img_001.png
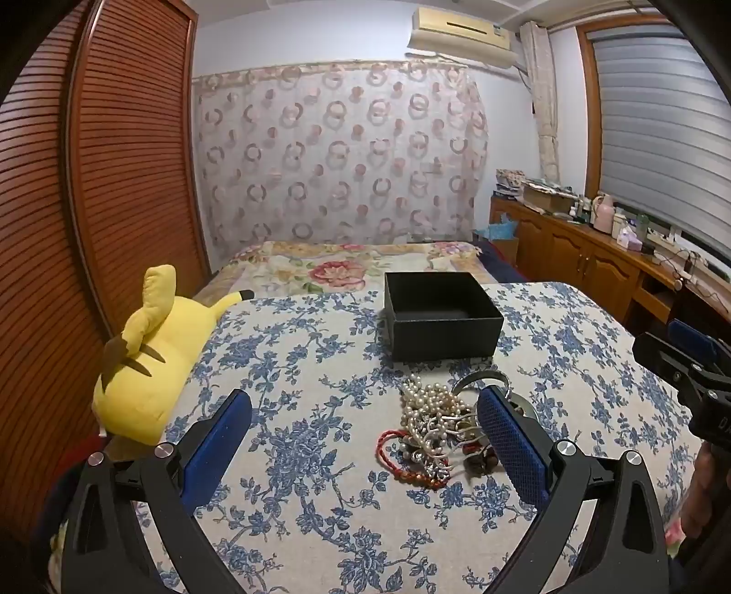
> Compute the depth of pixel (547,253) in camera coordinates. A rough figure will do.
The depth of pixel (547,253) is 5 feet.
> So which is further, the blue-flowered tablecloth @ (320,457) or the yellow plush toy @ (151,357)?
Seen from the camera, of the blue-flowered tablecloth @ (320,457) and the yellow plush toy @ (151,357) the further one is the yellow plush toy.
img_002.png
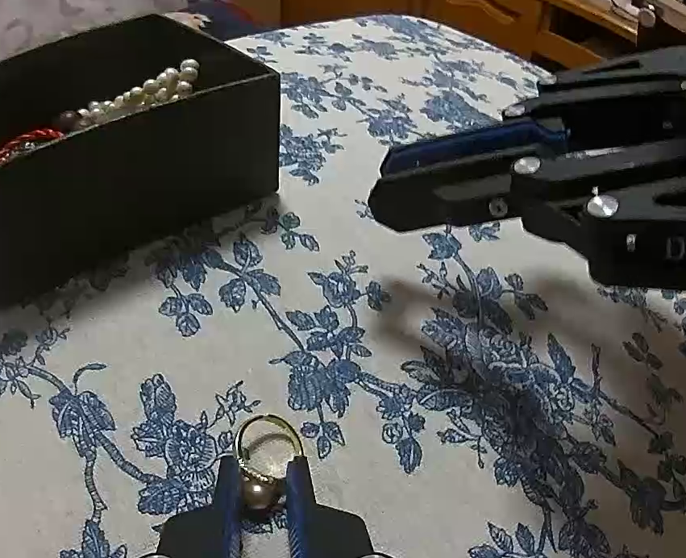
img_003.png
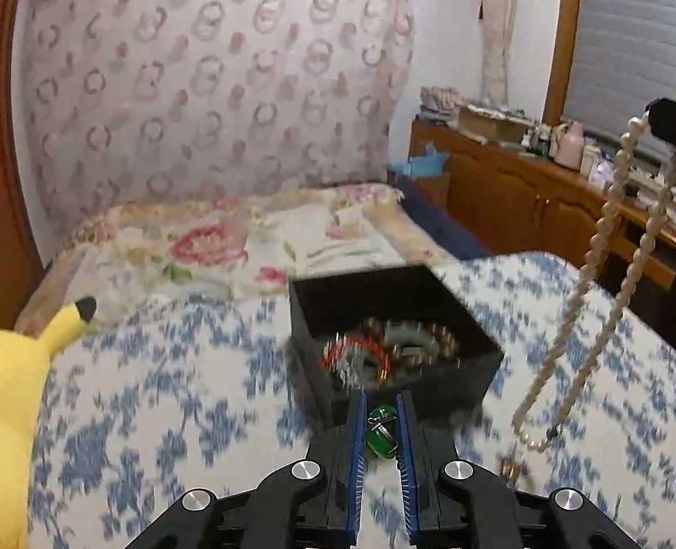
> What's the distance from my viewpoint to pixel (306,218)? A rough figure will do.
Looking through the camera, pixel (306,218) is about 4 feet away.
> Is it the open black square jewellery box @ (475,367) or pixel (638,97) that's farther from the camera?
Given the open black square jewellery box @ (475,367) and pixel (638,97), the farther one from the lens is pixel (638,97).
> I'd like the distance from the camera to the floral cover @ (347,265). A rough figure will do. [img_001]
The z-distance from the camera to the floral cover @ (347,265) is 4 feet.
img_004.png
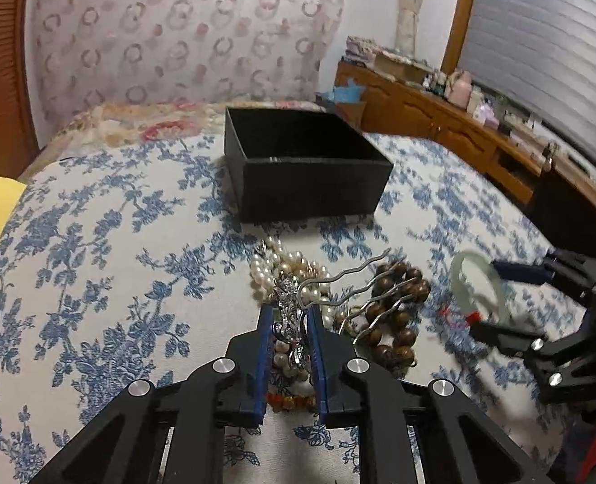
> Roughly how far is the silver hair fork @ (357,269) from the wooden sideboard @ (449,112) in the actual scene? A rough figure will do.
The distance of the silver hair fork @ (357,269) from the wooden sideboard @ (449,112) is about 5 feet.
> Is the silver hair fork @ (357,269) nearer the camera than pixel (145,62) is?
yes
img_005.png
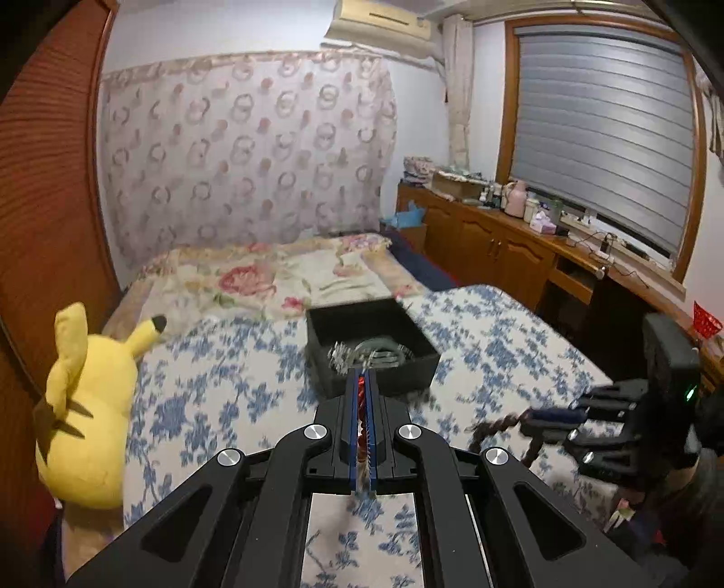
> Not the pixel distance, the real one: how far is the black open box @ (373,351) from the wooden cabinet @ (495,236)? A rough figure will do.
The estimated distance from the wooden cabinet @ (495,236) to the black open box @ (373,351) is 5 feet.
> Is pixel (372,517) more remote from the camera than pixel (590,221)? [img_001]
no
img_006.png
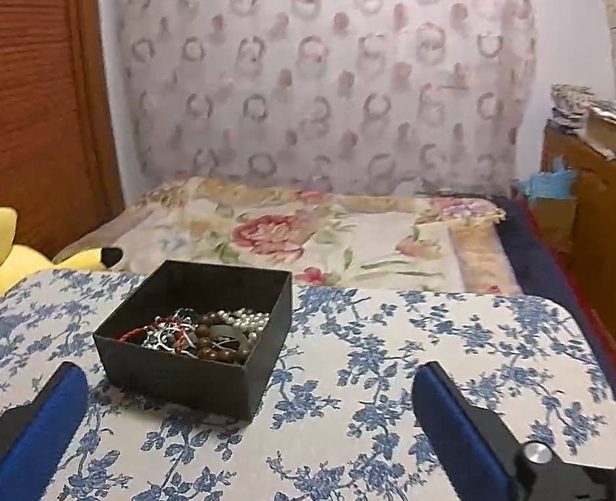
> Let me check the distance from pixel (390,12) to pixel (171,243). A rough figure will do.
The Euclidean distance from pixel (390,12) to pixel (171,243) measures 5 feet.
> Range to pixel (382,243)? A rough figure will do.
From the lens, pixel (382,243) is about 4 feet away.
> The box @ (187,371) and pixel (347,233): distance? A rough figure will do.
Measured point to point, the box @ (187,371) and pixel (347,233) are 3 feet apart.
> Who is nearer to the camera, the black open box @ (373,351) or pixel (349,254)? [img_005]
Between the black open box @ (373,351) and pixel (349,254), the one more in the foreground is the black open box @ (373,351).
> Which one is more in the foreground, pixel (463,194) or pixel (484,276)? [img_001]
Between pixel (484,276) and pixel (463,194), the nearer to the camera turns out to be pixel (484,276).
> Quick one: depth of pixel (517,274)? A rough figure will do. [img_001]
Measured from the camera, pixel (517,274) is 4 feet away.
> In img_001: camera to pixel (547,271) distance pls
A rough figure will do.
Looking through the camera, pixel (547,271) is about 5 feet away.
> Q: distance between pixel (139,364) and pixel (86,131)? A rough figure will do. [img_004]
Pixel (139,364) and pixel (86,131) are 4 feet apart.
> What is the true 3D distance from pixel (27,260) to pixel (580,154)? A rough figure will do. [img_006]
Pixel (27,260) and pixel (580,154) sit about 7 feet from each other.
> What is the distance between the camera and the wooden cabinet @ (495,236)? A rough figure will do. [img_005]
The camera is separated from the wooden cabinet @ (495,236) by 5 feet.
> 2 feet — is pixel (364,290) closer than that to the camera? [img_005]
no
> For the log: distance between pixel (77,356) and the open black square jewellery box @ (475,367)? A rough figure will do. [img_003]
The open black square jewellery box @ (475,367) lies at a distance from pixel (77,356) of about 1 foot.
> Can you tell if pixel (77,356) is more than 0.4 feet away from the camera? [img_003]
yes
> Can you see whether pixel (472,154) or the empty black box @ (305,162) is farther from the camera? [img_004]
Of pixel (472,154) and the empty black box @ (305,162), the more remote from the camera is pixel (472,154).
